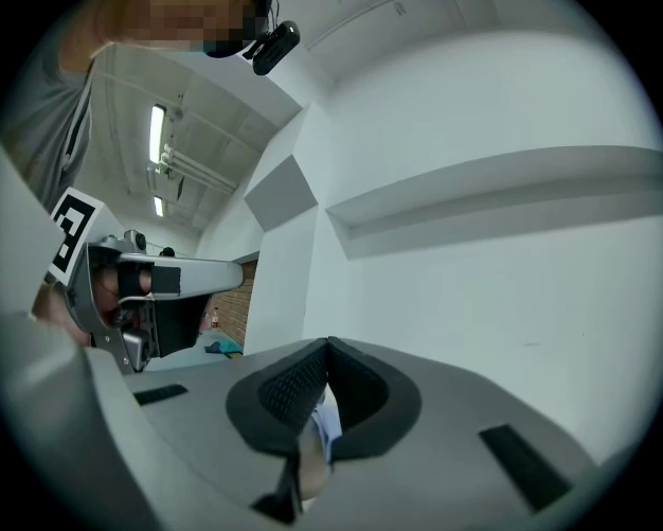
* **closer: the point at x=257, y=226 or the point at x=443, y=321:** the point at x=443, y=321
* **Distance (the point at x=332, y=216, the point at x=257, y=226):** 68.7 centimeters
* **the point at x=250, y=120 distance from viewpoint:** 137.8 centimeters
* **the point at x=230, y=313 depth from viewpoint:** 129.3 centimeters
